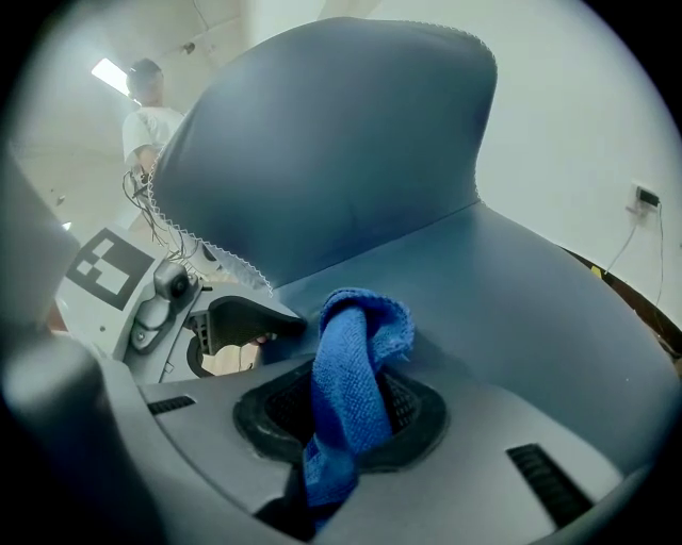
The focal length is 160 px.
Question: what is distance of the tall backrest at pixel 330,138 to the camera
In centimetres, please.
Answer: Approximately 15 cm.

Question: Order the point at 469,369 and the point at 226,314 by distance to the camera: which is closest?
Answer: The point at 469,369.

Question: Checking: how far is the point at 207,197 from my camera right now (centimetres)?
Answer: Approximately 15 cm.

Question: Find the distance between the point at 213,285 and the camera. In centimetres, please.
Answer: Approximately 14 cm.

